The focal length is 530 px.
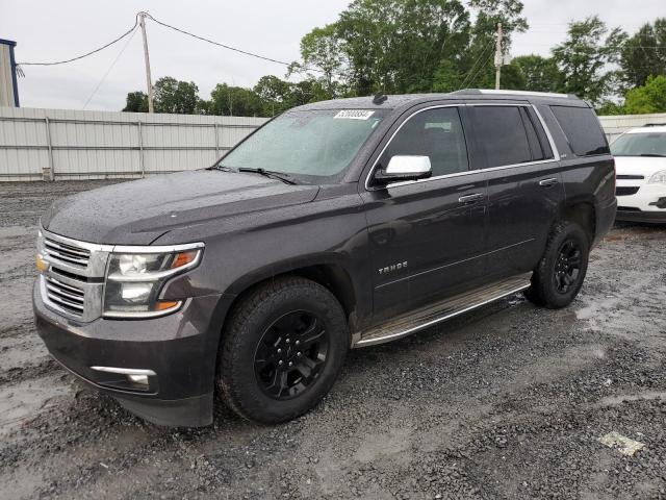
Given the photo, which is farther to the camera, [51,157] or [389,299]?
[51,157]

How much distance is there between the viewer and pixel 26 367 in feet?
12.3

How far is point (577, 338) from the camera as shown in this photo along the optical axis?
4414 mm

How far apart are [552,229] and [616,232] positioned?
547 centimetres

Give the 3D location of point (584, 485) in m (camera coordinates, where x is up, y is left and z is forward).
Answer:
(-1.13, -1.20, 2.52)

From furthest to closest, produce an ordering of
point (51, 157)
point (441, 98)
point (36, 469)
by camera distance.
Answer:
point (51, 157) > point (441, 98) > point (36, 469)

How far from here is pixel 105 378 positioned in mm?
2566

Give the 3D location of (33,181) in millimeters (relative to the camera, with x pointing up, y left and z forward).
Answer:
(2334, 10245, 18016)

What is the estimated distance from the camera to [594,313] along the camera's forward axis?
504 cm

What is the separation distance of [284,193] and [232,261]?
57 centimetres

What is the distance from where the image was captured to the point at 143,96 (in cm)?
7944

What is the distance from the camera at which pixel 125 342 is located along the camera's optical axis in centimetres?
247

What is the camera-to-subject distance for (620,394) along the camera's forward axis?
343 centimetres

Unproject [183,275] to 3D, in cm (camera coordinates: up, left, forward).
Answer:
(-12, 71, 251)

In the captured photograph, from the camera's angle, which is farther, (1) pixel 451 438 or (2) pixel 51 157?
(2) pixel 51 157

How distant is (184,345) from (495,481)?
164 cm

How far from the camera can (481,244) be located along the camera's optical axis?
13.0ft

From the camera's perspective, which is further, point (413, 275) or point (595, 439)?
point (413, 275)

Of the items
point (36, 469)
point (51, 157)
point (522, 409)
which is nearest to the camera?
point (36, 469)

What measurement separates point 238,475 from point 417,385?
4.62 ft

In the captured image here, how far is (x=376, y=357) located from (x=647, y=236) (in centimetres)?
701

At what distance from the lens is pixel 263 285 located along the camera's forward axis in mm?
2869

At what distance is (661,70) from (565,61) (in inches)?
769
